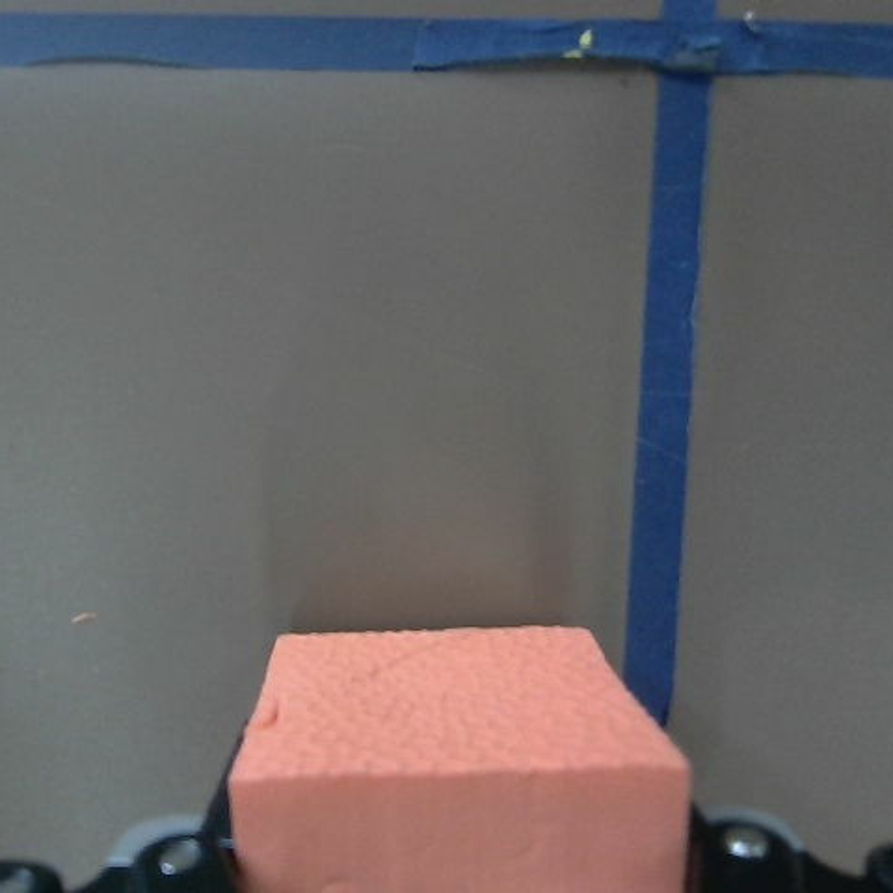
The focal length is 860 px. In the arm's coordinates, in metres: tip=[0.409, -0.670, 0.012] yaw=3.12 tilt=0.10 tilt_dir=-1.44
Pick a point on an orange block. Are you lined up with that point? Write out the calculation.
Orange block: at (447, 761)
Where the gripper would land: (431, 737)
Offset right in the image ≈ 0.000 m
Offset up in the image ≈ 0.018 m, after correcting for the viewing angle (in raw pixels, the point is below the landing spot)
Image right, in the arm's axes = (cos(yaw), sin(yaw)) = (cos(3.12), sin(3.12)) = (-1.000, 0.022)
Image up, in the arm's axes = (-sin(yaw), cos(yaw)) = (-0.022, -1.000)
Move = offset right × image right + offset up × image up = 0.000 × (-1.000, 0.022) + 0.018 × (-0.022, -1.000) = (0.000, -0.018) m
New position = tip + move = (0.409, -0.670) + (0.000, -0.018) = (0.409, -0.688) m
Length of the move = √(0.000² + (-0.018)²) = 0.018 m
Lined up (within 0.02 m)? 0.018 < 0.02, so yes
